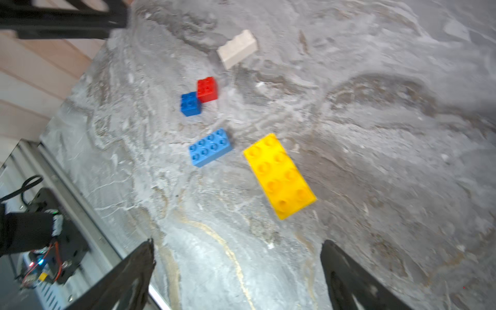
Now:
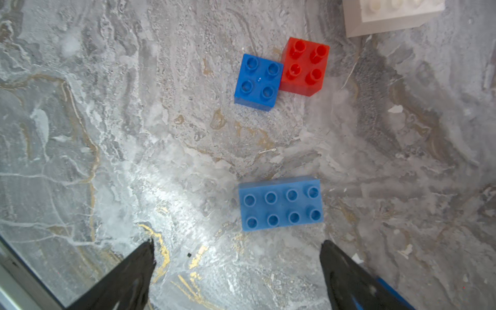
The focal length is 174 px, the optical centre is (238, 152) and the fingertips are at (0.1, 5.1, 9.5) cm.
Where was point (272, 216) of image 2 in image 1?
[202, 150]
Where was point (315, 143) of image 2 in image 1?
[225, 116]
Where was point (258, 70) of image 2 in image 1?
[187, 97]
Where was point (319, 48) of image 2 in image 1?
[208, 78]
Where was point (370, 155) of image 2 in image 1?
[254, 109]
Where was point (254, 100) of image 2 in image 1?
[188, 109]
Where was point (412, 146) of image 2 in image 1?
[275, 95]
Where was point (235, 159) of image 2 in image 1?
[190, 140]
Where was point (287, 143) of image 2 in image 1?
[212, 122]
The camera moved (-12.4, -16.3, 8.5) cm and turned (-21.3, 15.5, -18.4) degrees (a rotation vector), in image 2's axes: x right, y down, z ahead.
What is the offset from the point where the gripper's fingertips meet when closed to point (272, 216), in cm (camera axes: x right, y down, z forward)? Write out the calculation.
Same point in image 1: (202, 150)
Lens distortion: small
With the camera's turn undone = (202, 150) rotated by (21.3, -15.5, 18.4) degrees = (157, 56)
Shift in y = 56 - 216 = -160 px
Pixels from centre = 56 - 152 = -96 px
Depth = (focal length * move down - pixels from centre * move ahead) / shift = (174 * (-16.3) - (-96) * 8.5) / (-160) = (-2836.2 - (-816)) / (-160) = -2020.2 / (-160) = 12.6 cm
Right of the camera ~ 2.5 cm
Down from the camera ~ 4.3 cm
From the fingertips = (right, down, depth) - fingertips = (2.5, 4.3, 12.6) - (0.1, 5.1, 9.5) = (2.4, -0.8, 3.1) cm
Between the fingers? no
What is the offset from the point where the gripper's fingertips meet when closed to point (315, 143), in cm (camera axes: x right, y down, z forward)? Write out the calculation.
Same point in image 1: (225, 116)
Lens distortion: small
With the camera's turn undone = (225, 116) rotated by (21.3, -15.5, 18.4) degrees = (196, 24)
Shift in x = 196 - 315 = -119 px
Pixels from centre = 196 - 238 = -42 px
Depth = (focal length * move right - pixels from centre * move ahead) / shift = (174 * (-12.4) - (-42) * 8.5) / (-119) = (-2157.6 - (-357)) / (-119) = -1800.6 / (-119) = 15.1 cm
Right of the camera = (x - centre x) * depth / focal length = (315 - 238) * 15.1 / 174 = 6.7 cm
Down from the camera = (y - centre y) * depth / focal length = (143 - 152) * 15.1 / 174 = -0.8 cm
From the fingertips = (right, down, depth) - fingertips = (6.7, -0.8, 15.1) - (0.1, 5.1, 9.5) = (6.6, -5.9, 5.6) cm
Between the fingers? no
